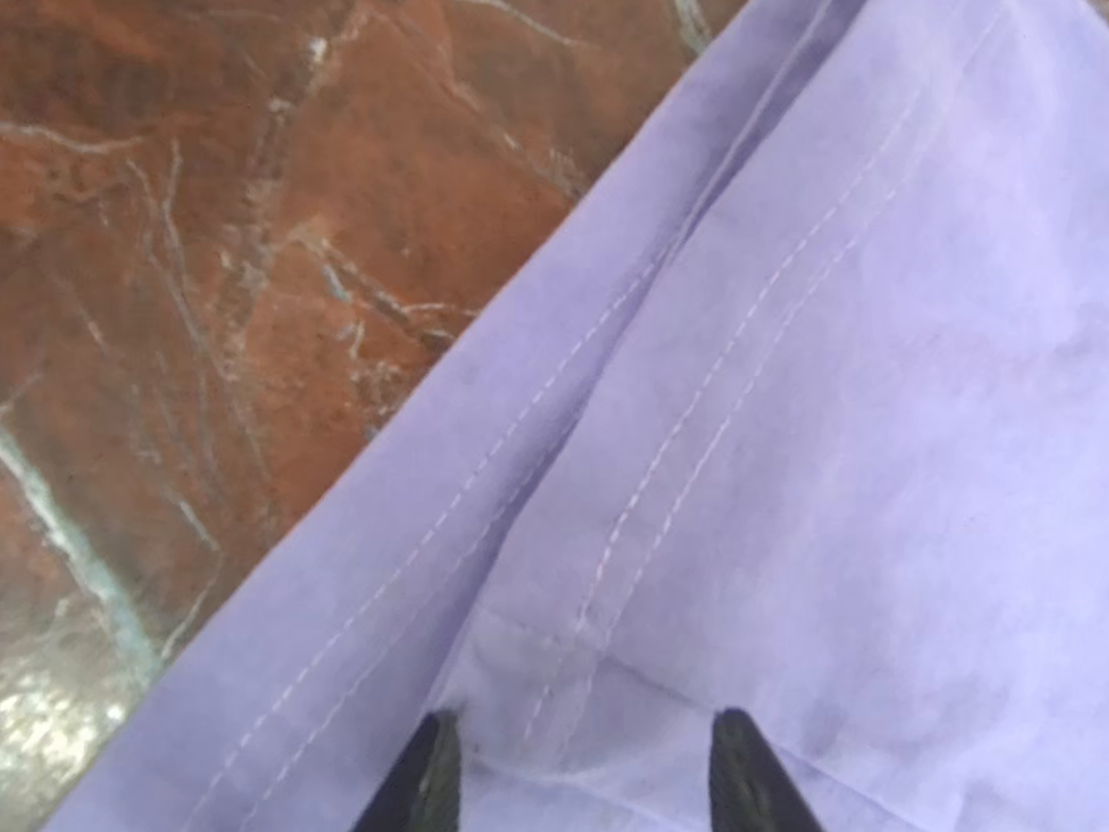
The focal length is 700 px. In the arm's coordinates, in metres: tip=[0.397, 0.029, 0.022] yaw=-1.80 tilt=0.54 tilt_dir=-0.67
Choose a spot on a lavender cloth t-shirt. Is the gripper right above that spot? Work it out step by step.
Lavender cloth t-shirt: at (918, 439)
Spot straight below the gripper: (566, 731)
Error right in the image ≈ 0.058 m
Error up in the image ≈ 0.038 m
Image right, in the arm's axes = (cos(yaw), sin(yaw)) = (cos(-1.80), sin(-1.80)) = (-0.227, -0.974)
Image up, in the arm's axes = (-sin(yaw), cos(yaw)) = (0.974, -0.227)
Move = error right × image right + error up × image up = 0.058 × (-0.227, -0.974) + 0.038 × (0.974, -0.227) = (0.024, -0.065) m
New position = tip + move = (0.397, 0.029) + (0.024, -0.065) = (0.421, -0.036) m
Length of the move = √(0.024² + (-0.065)²) = 0.069 m
Lined up (within 0.02 m)? 0.069 ≥ 0.02, so no
